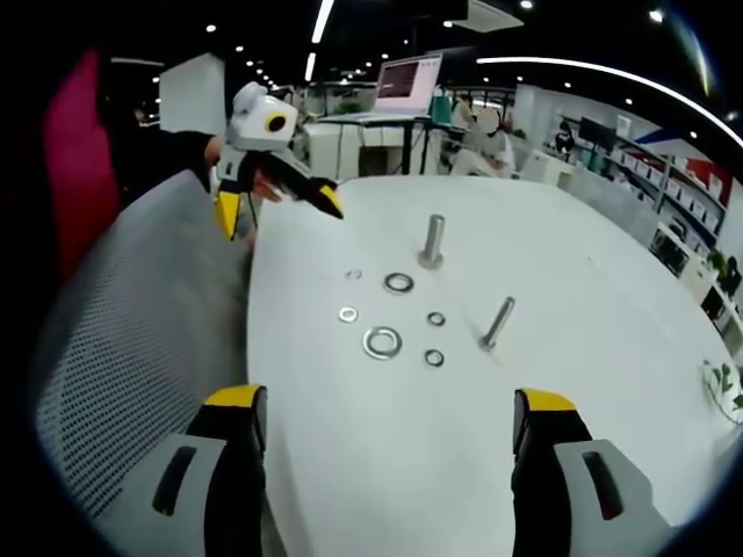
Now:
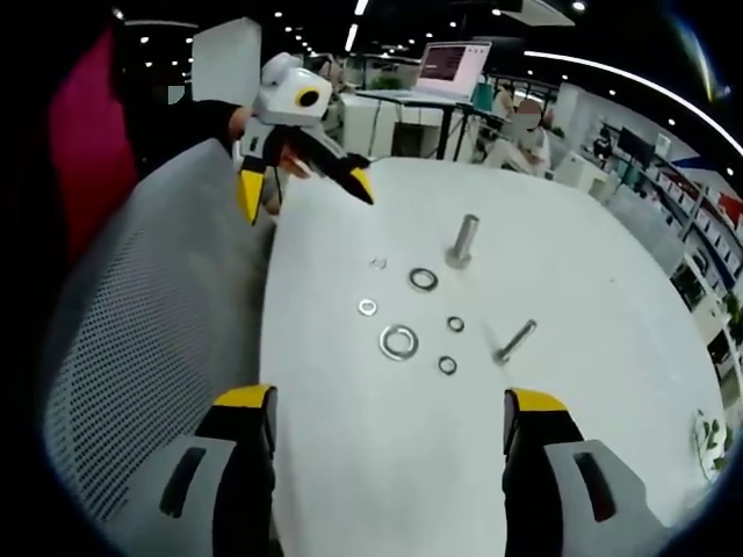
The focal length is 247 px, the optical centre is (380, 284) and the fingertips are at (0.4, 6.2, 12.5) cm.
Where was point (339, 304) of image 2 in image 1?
[320, 315]
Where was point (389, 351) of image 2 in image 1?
[374, 352]
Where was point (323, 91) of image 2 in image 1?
[289, 116]
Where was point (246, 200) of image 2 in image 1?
[224, 217]
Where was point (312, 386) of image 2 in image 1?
[302, 393]
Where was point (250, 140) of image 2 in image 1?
[225, 166]
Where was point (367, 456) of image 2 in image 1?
[364, 455]
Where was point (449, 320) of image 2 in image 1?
[430, 316]
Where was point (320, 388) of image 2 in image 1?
[310, 393]
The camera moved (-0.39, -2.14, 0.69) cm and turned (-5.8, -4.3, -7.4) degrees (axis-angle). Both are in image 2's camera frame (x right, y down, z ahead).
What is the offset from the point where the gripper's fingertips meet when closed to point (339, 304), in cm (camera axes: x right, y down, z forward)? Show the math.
In image 1: (320, 315)
Lens distortion: small
Without the rotation = (320, 315) rotated by (5.8, 4.3, 7.4) degrees = (338, 283)
Parallax in y = 283 - 304 = -21 px
Pixels from centre = 283 - 284 = -1 px
Depth = (focal length × move down - pixels from centre × move ahead) / parallax = (247 × (-2.14) - (-1) × 0.69) / (-21) = (-528.58 - (-0.69)) / (-21) = -527.89 / (-21) = 25.1 cm
Right of the camera = (x - centre x) × depth / focal length = (339 - 380) × 25.1 / 247 = -4.2 cm
Down from the camera = (y - centre y) × depth / focal length = (304 - 284) × 25.1 / 247 = 2.0 cm
Offset = (right, down, depth) - fingertips = (-4.2, 2.0, 25.1) - (0.4, 6.2, 12.5) = (-4.6, -4.2, 12.6) cm
Would closing now pinch that exact spot? no
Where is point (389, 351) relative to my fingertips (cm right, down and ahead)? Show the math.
In image 1: (374, 352)
Lens distortion: small
Without the rotation = (374, 352) rotated by (5.8, 4.3, 7.4) degrees = (386, 326)
Parallax in y = 326 - 351 = -25 px
Pixels from centre = 326 - 284 = 42 px
Depth = (focal length × move down - pixels from centre × move ahead) / parallax = (247 × (-2.14) - 42 × 0.69) / (-25) = (-528.58 - 28.98) / (-25) = -557.56 / (-25) = 22.3 cm
Right of the camera ≈ 0.8 cm
Down from the camera ≈ 6.3 cm
Offset = (right, down, depth) - fingertips = (0.8, 6.3, 22.3) - (0.4, 6.2, 12.5) = (0.4, 0.1, 9.8) cm
Would closing now pinch that exact spot? no
